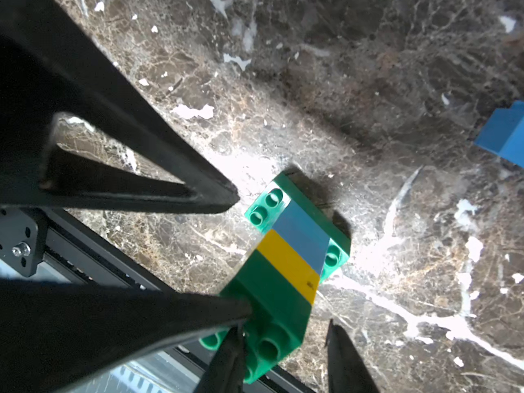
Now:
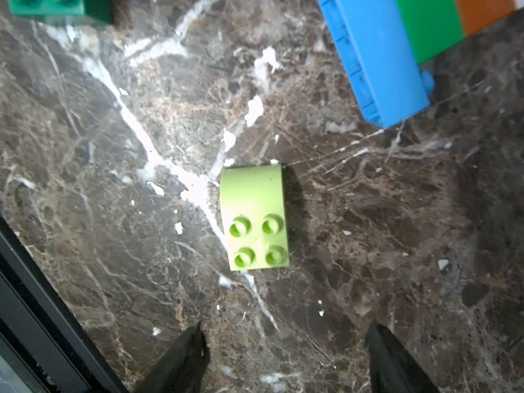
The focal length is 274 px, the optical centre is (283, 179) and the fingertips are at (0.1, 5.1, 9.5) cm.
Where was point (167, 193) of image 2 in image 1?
[435, 340]
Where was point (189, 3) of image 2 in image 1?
[385, 210]
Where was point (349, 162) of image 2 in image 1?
out of view
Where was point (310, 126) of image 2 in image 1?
out of view
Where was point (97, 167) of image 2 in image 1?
[374, 343]
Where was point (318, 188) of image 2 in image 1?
out of view
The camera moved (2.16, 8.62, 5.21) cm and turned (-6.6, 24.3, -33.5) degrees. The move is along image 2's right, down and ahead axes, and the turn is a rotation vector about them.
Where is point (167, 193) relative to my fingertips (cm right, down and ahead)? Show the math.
Same point in image 1: (435, 340)
Lens distortion: small, but non-square pixels can throw off triangulation
Depth ≈ 15.5 cm
Right of the camera = (x - centre x) · depth / focal length = (167 - 283) · 15.5 / 274 = -6.6 cm
Down from the camera = (y - centre y) · depth / focal length = (193 - 179) · 15.5 / 274 = 0.8 cm
Offset = (right, down, depth) - fingertips = (-6.6, 0.8, 15.5) - (0.1, 5.1, 9.5) = (-6.7, -4.3, 6.0) cm
Between the fingers? no
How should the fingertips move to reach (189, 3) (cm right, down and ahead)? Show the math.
Same point in image 1: (385, 210)
Lens distortion: small
Without the rotation = (385, 210) rotated by (6.6, -24.3, 33.5) degrees = (247, 195)
Shift in y = 195 - 3 = 192 px
Pixels from centre = 195 - 179 = 16 px
Depth = (focal length · move down - pixels from centre · move ahead) / shift = (274 · 8.62 - 16 · 5.21) / 192 = (2361.88 - 83.36) / 192 = 2278.52 / 192 = 11.9 cm
Right of the camera ≈ -4.1 cm
Down from the camera ≈ -7.2 cm
Offset = (right, down, depth) - fingertips = (-4.1, -7.2, 11.9) - (0.1, 5.1, 9.5) = (-4.2, -12.3, 2.4) cm
Between the fingers? no
